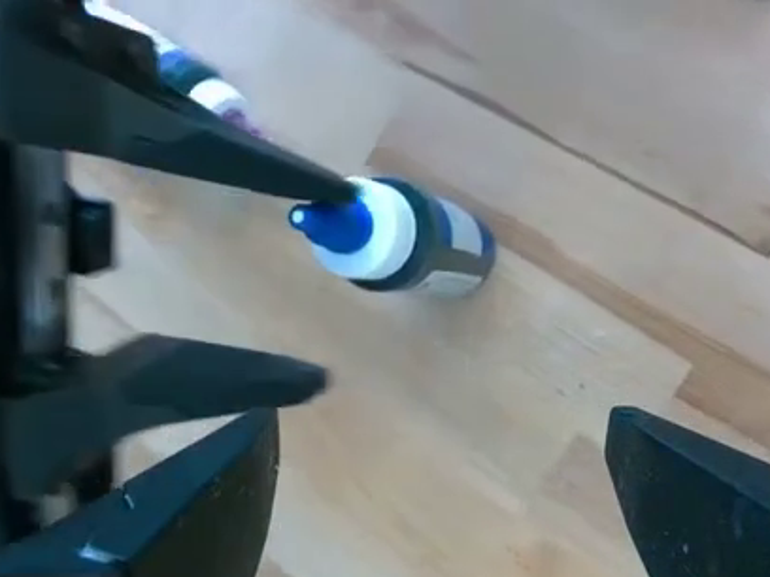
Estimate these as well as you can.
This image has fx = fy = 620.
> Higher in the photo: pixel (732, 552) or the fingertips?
The fingertips are higher in the photo.
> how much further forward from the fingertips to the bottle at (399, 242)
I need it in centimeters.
Estimated 6.4 cm.
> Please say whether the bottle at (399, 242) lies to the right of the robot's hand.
No.
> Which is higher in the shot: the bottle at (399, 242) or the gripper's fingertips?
The bottle at (399, 242) is higher in the shot.
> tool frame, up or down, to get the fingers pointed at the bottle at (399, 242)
It's up.
